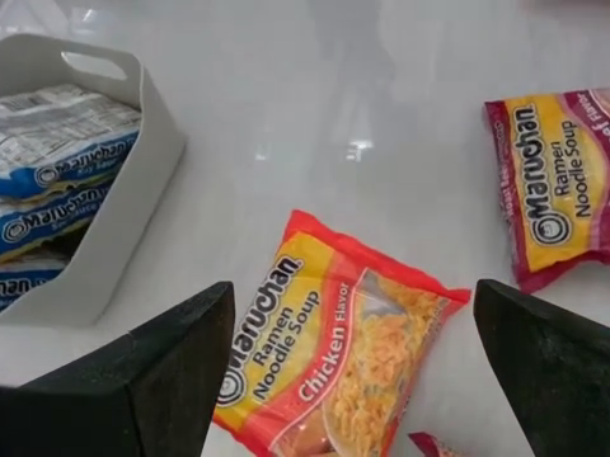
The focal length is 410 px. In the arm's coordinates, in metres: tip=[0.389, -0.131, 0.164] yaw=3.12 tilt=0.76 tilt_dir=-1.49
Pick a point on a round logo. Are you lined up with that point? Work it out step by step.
Round logo: pixel (231, 391)
Spot straight below the gripper: (361, 359)
Error right in the image ≈ -0.076 m
Error up in the image ≈ -0.017 m
Image right, in the arm's axes = (cos(yaw), sin(yaw)) = (cos(3.12), sin(3.12)) = (-1.000, 0.022)
Image up, in the arm's axes = (-sin(yaw), cos(yaw)) = (-0.022, -1.000)
Move = error right × image right + error up × image up = -0.076 × (-1.000, 0.022) + (-0.017) × (-0.022, -1.000) = (0.076, 0.015) m
Target = tip + move = (0.389, -0.131) + (0.076, 0.015) = (0.465, -0.116) m
Distance to move = √(0.076² + 0.015²) = 0.077 m
Lined up (within 0.02 m)? 0.077 ≥ 0.02, so no
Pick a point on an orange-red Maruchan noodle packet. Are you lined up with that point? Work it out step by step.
Orange-red Maruchan noodle packet: pixel (347, 315)
Spot straight below the gripper: (361, 359)
Error right in the image ≈ -0.008 m
Error up in the image ≈ 0.025 m
Image right, in the arm's axes = (cos(yaw), sin(yaw)) = (cos(3.12), sin(3.12)) = (-1.000, 0.022)
Image up, in the arm's axes = (-sin(yaw), cos(yaw)) = (-0.022, -1.000)
Move = error right × image right + error up × image up = -0.008 × (-1.000, 0.022) + 0.025 × (-0.022, -1.000) = (0.007, -0.025) m
Target = tip + move = (0.389, -0.131) + (0.007, -0.025) = (0.396, -0.156) m
Distance to move = √(0.007² + (-0.025)²) = 0.026 m
Lined up (within 0.02 m)? 0.026 ≥ 0.02, so no
